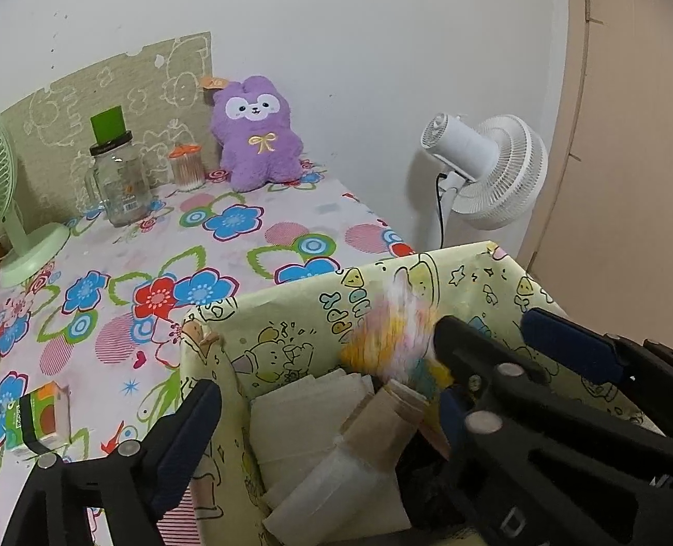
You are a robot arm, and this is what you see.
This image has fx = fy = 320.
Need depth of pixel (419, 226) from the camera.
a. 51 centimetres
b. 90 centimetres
b. 90 centimetres
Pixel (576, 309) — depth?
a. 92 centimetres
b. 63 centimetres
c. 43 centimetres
a. 92 centimetres
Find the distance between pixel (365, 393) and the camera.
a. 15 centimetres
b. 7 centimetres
a. 15 centimetres
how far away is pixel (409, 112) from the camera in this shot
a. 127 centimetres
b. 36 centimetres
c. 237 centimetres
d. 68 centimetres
d. 68 centimetres
